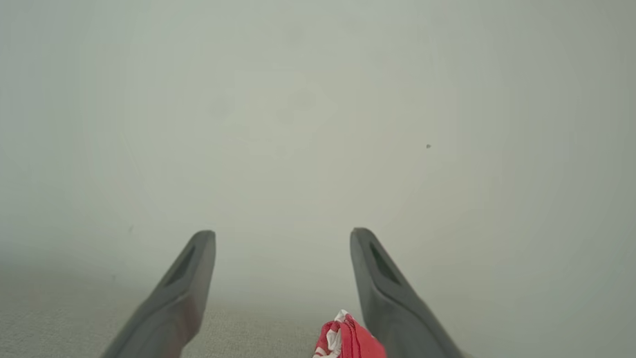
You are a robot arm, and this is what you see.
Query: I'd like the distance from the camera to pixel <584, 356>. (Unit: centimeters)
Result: Approx. 55.6 cm.
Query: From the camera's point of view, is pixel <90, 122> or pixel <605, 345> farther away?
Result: Pixel <605, 345>.
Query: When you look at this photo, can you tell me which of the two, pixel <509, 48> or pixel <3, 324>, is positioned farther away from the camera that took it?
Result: Pixel <509, 48>.
